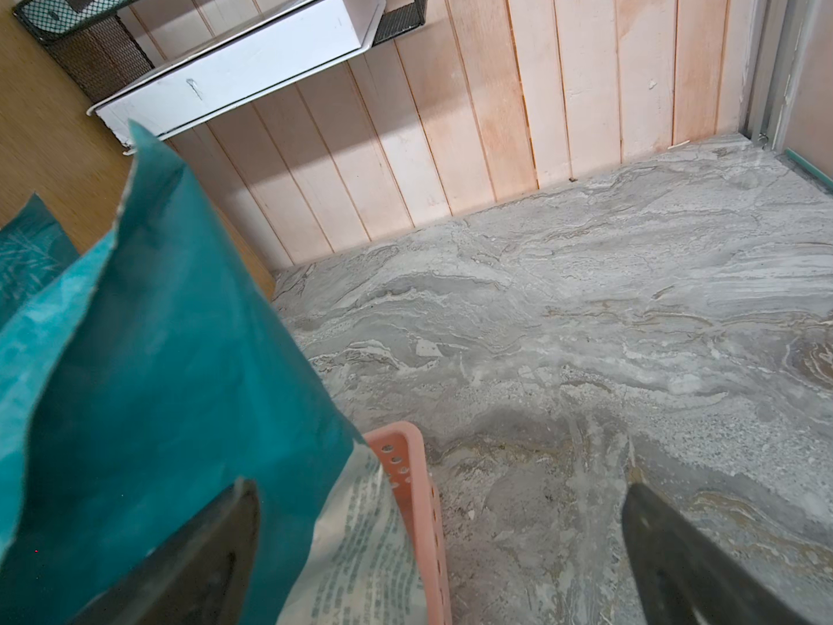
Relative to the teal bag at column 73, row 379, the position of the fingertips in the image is lower.
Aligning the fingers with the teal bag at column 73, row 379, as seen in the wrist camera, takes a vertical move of 3.8 centimetres up.
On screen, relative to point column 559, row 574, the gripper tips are higher.
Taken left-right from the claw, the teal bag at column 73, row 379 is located 7.3 centimetres left.
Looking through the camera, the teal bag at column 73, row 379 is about 7.7 centimetres away.
